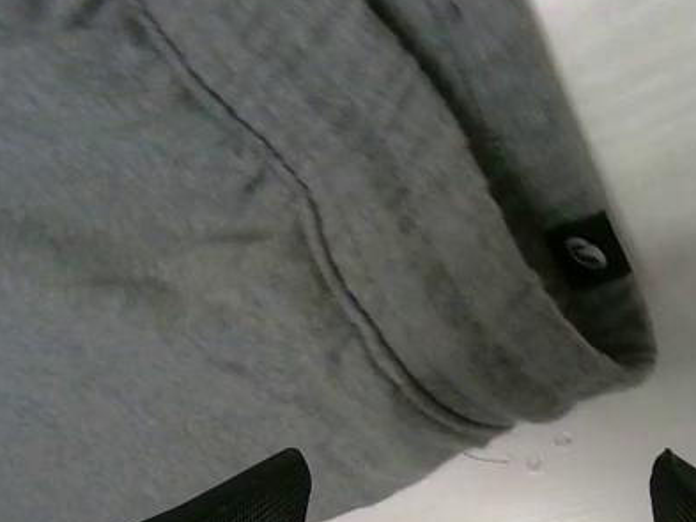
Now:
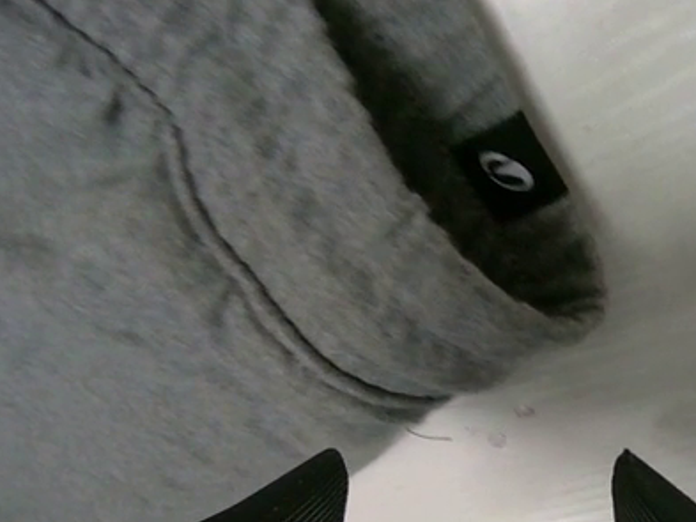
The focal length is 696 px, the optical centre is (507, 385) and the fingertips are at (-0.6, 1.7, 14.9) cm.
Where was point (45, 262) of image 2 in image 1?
[168, 302]
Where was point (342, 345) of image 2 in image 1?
[444, 382]
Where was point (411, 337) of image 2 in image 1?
[510, 377]
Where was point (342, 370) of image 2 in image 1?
[438, 402]
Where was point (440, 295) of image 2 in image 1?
[544, 347]
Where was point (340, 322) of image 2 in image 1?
[450, 364]
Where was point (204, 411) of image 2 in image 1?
[264, 434]
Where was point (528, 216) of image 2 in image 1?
[598, 288]
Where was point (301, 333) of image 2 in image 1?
[409, 371]
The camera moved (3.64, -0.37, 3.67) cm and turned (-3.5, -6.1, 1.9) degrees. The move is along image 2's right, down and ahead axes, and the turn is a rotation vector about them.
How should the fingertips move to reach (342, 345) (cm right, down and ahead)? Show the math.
In image 1: (444, 382)
Lens distortion: small
Corrected for the turn = (444, 382) rotated by (3.5, 6.1, -1.9) degrees = (517, 340)
Shift in x = 517 - 342 = 175 px
Pixels from centre = 517 - 507 = 10 px
Depth = (focal length × move right - pixels from centre × move ahead) / shift = (696 × 3.64 - 10 × 3.67) / 175 = (2533.44 - 36.7) / 175 = 2496.74 / 175 = 14.3 cm
Right of the camera = (x - centre x) × depth / focal length = (342 - 507) × 14.3 / 696 = -3.4 cm
Down from the camera = (y - centre y) × depth / focal length = (345 - 385) × 14.3 / 696 = -0.8 cm
From the fingertips = (right, down, depth) - fingertips = (-3.4, -0.8, 14.3) - (-0.6, 1.7, 14.9) = (-2.8, -2.5, -0.6) cm
Would the fingertips close on that exact spot? no
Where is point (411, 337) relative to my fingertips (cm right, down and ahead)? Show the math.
In image 1: (510, 377)
Lens distortion: small
Corrected for the turn = (510, 377) rotated by (3.5, 6.1, -1.9) degrees = (584, 333)
Shift in x = 584 - 411 = 173 px
Pixels from centre = 584 - 507 = 77 px
Depth = (focal length × move right - pixels from centre × move ahead) / shift = (696 × 3.64 - 77 × 3.67) / 173 = (2533.44 - 282.59) / 173 = 2250.85 / 173 = 13.0 cm
Right of the camera = (x - centre x) × depth / focal length = (411 - 507) × 13.0 / 696 = -1.8 cm
Down from the camera = (y - centre y) × depth / focal length = (337 - 385) × 13.0 / 696 = -0.9 cm
From the fingertips = (right, down, depth) - fingertips = (-1.8, -0.9, 13.0) - (-0.6, 1.7, 14.9) = (-1.2, -2.6, -1.9) cm
Would the fingertips close on that exact spot? no
